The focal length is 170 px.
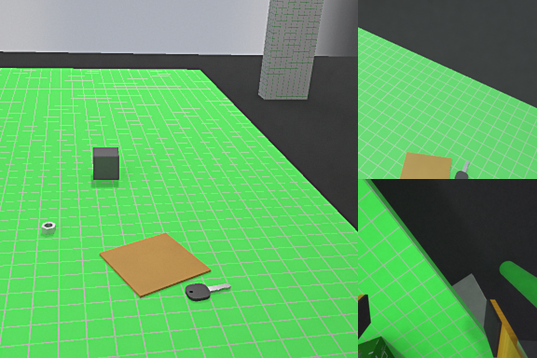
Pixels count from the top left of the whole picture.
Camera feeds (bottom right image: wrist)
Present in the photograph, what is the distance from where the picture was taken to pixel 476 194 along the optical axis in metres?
0.830

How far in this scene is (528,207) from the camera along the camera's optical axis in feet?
2.817

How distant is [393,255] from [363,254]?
0.039 meters

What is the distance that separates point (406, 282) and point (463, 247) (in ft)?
2.300

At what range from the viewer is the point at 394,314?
24.8 centimetres

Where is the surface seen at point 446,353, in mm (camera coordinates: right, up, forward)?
(-2, -140, 273)

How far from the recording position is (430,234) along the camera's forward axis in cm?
87.8

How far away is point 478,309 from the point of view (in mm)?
633

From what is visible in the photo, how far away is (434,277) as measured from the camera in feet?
0.764

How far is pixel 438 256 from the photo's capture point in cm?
91.7

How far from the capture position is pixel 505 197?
0.840 metres

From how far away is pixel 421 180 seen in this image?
800 mm

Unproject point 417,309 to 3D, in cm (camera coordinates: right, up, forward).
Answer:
(-4.5, -6.1, 24.7)

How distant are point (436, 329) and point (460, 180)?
76.0cm

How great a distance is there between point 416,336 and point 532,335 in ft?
3.544

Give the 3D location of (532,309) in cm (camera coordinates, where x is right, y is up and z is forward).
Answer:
(51.9, -25.4, 104.1)
